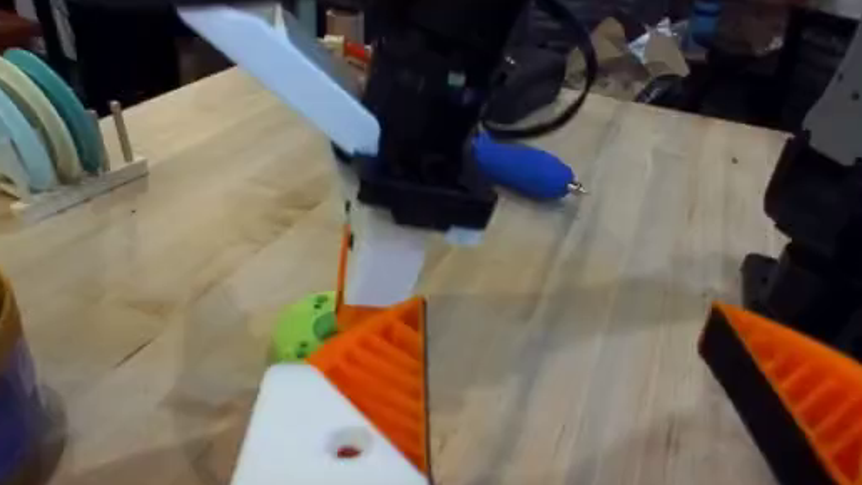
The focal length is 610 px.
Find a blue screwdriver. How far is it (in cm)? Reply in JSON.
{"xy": [518, 166], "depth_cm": 60.5}
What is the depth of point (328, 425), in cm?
11.4
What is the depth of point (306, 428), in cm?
11.4
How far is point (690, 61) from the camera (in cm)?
165.2
